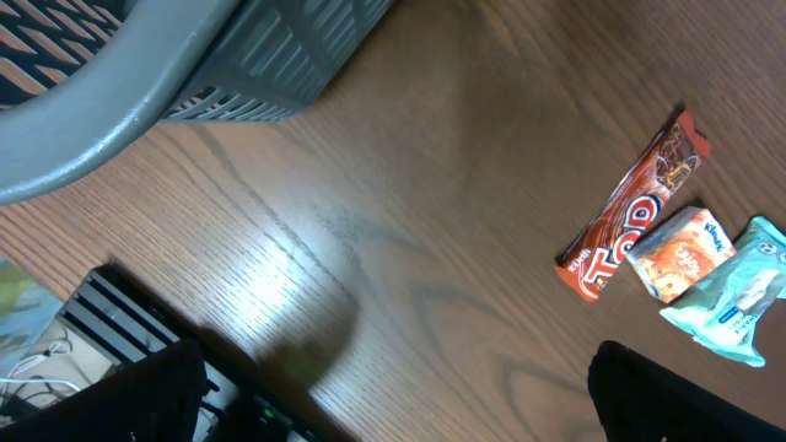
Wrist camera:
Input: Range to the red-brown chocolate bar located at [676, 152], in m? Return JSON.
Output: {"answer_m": 0.336}
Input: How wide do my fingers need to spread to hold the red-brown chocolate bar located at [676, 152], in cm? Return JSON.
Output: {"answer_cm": 4.1}
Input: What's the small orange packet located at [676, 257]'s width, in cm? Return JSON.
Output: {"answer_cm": 5.2}
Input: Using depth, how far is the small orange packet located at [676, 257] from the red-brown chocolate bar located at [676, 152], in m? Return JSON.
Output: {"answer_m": 0.089}
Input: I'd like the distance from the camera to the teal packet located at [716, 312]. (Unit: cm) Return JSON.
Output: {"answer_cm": 33.6}
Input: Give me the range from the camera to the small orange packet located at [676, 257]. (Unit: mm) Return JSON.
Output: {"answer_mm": 334}
